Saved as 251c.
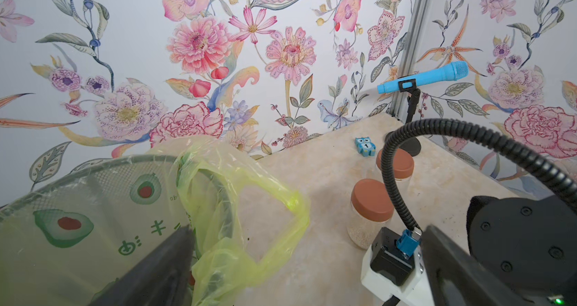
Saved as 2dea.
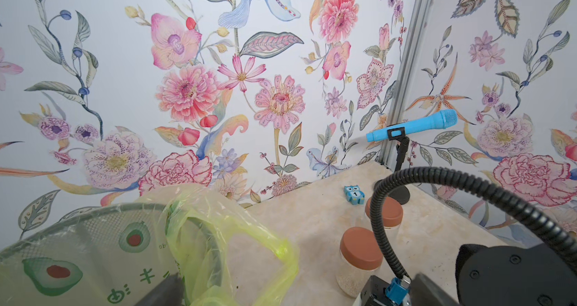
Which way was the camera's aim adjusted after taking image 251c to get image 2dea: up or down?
up

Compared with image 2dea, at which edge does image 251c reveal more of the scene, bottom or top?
bottom

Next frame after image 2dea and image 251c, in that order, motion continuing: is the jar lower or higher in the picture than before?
higher

